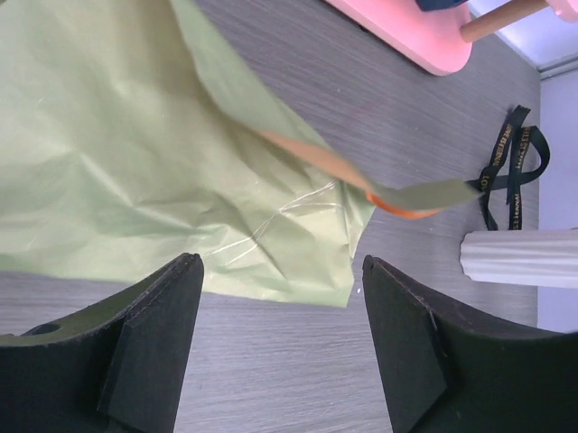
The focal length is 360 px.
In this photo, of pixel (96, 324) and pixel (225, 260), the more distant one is pixel (225, 260).
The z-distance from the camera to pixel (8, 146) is 9.1 inches.
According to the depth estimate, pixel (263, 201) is 13.3 inches from the camera.
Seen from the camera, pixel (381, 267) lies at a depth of 4.8 inches.
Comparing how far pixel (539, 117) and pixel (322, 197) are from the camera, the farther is pixel (539, 117).
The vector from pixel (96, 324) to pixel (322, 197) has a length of 12.4 inches.
